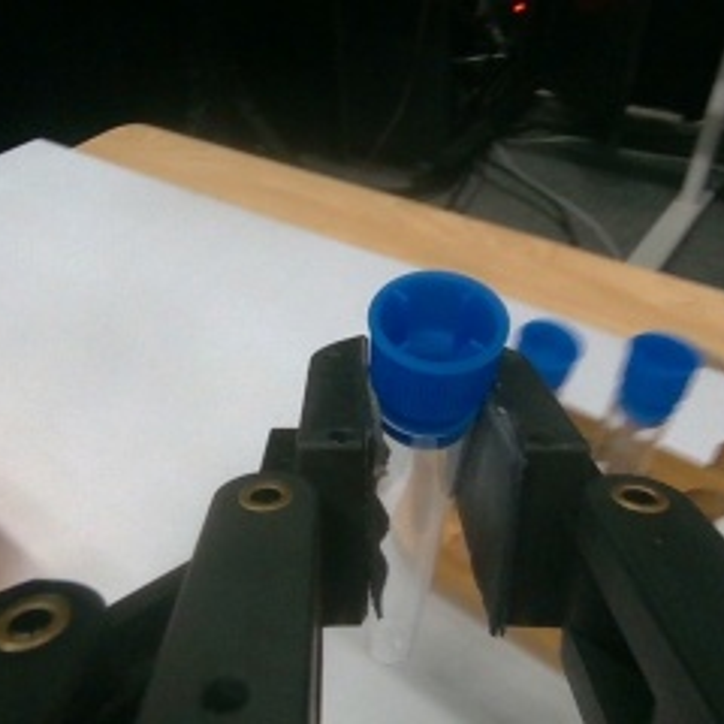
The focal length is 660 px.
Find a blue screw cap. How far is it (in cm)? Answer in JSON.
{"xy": [662, 360], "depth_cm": 15.1}
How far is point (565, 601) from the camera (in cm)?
7.7
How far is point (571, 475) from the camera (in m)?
0.075
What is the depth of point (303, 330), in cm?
36.4
